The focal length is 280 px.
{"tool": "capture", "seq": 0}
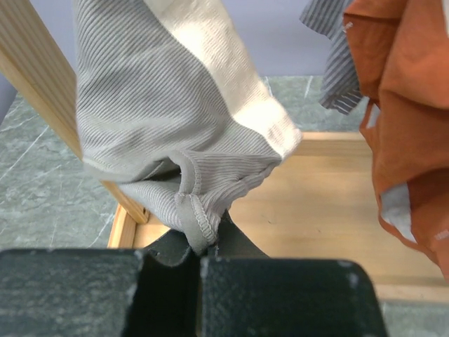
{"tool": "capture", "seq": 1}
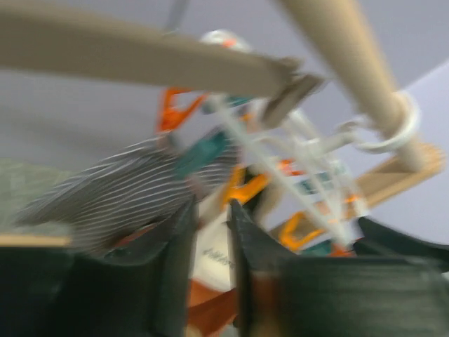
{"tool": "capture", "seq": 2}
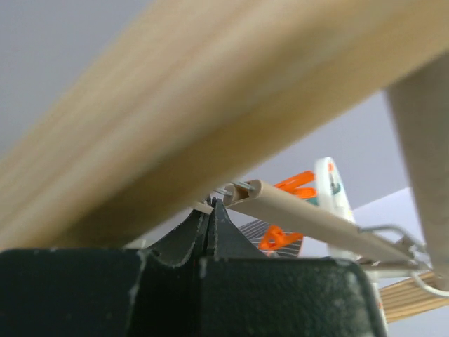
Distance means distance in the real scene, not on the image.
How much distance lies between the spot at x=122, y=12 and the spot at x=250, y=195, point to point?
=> About 276 mm.
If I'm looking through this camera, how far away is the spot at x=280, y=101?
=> About 60 mm.
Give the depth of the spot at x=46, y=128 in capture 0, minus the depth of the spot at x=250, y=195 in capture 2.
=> 405 mm.
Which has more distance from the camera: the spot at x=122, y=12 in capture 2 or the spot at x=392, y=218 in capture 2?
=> The spot at x=392, y=218 in capture 2.
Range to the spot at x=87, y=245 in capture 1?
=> About 322 mm.
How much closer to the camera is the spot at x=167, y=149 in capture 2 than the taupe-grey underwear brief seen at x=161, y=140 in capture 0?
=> 83 mm.
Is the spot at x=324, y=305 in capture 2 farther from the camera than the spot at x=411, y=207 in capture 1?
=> Nope.
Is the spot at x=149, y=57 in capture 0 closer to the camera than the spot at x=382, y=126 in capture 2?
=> Yep.
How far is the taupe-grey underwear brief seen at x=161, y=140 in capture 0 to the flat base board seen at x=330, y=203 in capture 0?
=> About 346 mm.
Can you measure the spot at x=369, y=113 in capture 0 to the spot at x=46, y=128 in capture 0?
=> About 562 mm.
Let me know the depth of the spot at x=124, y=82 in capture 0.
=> About 141 mm.
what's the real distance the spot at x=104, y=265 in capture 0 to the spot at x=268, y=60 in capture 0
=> About 561 mm.
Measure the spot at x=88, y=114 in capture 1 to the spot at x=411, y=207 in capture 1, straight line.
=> About 722 mm.
